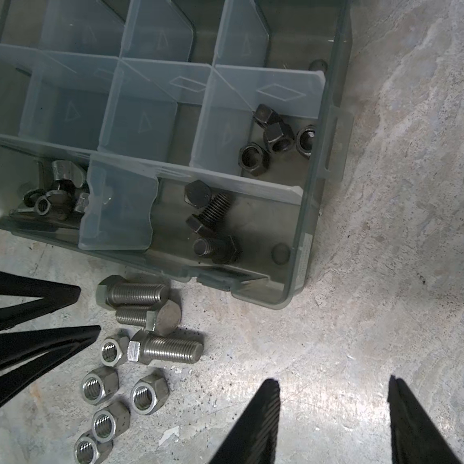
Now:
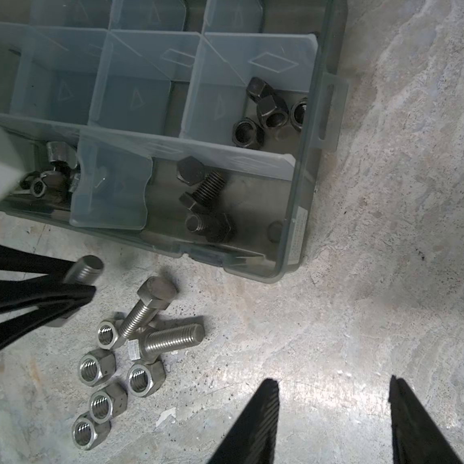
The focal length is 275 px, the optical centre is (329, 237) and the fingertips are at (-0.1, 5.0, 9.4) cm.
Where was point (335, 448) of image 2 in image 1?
out of view
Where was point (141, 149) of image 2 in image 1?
[149, 172]
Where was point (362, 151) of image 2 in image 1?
[365, 177]
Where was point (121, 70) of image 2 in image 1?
[129, 92]
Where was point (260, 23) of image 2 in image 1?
[266, 49]
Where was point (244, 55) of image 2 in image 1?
[253, 85]
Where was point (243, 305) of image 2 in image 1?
[248, 325]
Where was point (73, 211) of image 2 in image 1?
[82, 235]
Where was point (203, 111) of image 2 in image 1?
[211, 139]
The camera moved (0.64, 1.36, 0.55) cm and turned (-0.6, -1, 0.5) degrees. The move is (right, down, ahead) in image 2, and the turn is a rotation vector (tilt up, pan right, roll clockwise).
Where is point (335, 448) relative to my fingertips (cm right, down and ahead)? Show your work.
Same point in image 1: out of view, so can't triangulate
Depth ≈ 18.9 cm
Right of the camera ≈ 0.4 cm
Down from the camera ≈ 13.6 cm
From the fingertips = (right, down, depth) − fingertips = (0.4, 13.6, 18.9) − (-0.1, 5.0, 9.4) = (0.5, 8.6, 9.5) cm
Is that point where the fingertips would close? no
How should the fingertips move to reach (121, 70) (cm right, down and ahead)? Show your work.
Same point in image 1: (129, 92)
Lens distortion: small, but non-square pixels can throw off triangulation
Depth ≈ 19.1 cm
Right of the camera ≈ -14.6 cm
Down from the camera ≈ -10.9 cm
From the fingertips = (right, down, depth) − fingertips = (-14.6, -10.9, 19.1) − (-0.1, 5.0, 9.4) = (-14.5, -15.9, 9.7) cm
Is that point where the fingertips would close? no
